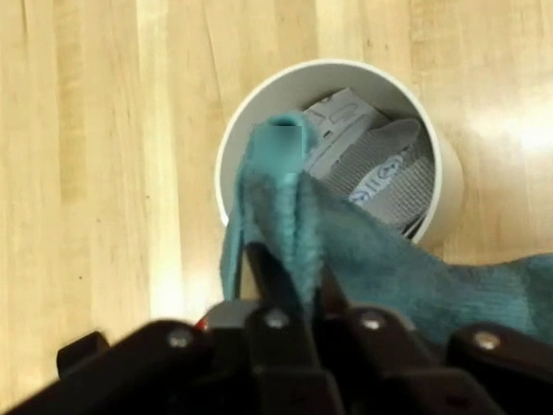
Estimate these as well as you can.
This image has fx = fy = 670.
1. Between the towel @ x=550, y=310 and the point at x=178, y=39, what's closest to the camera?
The towel @ x=550, y=310
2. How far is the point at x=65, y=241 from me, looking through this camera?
50.2 cm
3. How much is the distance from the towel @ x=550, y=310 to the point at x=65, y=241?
39.0 cm
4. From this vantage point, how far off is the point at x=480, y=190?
39.3 cm
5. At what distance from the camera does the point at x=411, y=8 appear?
41.1 cm
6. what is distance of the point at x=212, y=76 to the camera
46.3 cm
